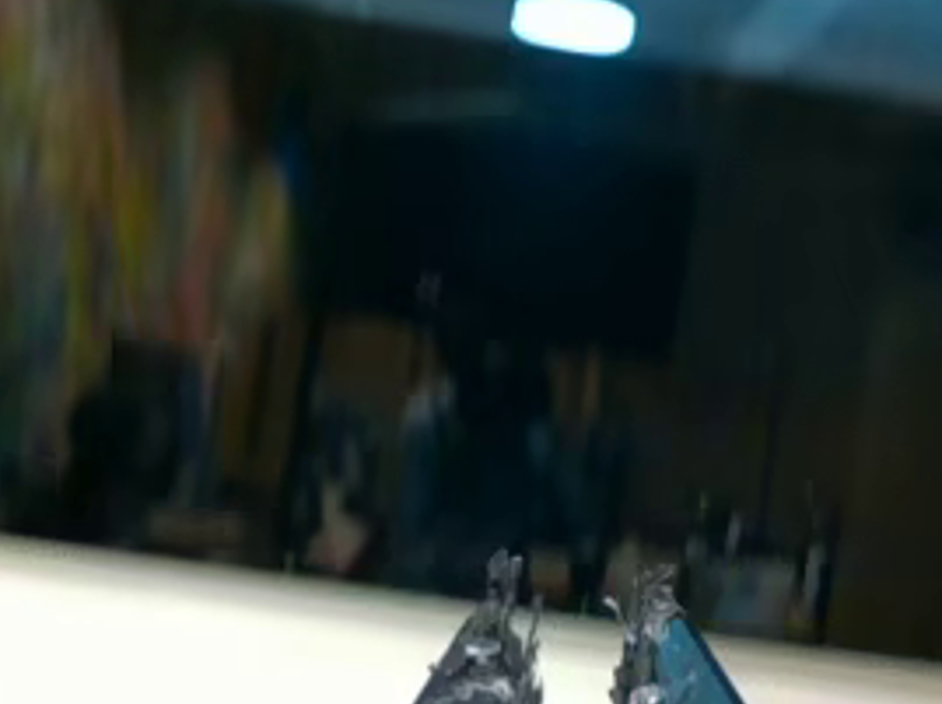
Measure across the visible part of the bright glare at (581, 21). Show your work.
Physical size ≈ 10.4 cm
Opposite edges: (517, 9), (637, 33)
Apparent size = sqrt((637 - 517)^2 + (33 - 9)^2) = 122 px
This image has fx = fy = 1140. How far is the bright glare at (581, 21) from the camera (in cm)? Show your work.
Depth = focal length * physical size / apparent size = 1140 * 10.4 / 122 = 97.2 cm
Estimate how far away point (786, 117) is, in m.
0.955
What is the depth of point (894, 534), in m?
0.898
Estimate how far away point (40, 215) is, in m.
0.931
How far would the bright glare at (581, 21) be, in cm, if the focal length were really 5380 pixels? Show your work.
Depth = focal length * physical size / apparent size = 5380 * 10.4 / 122 = 458.6 cm
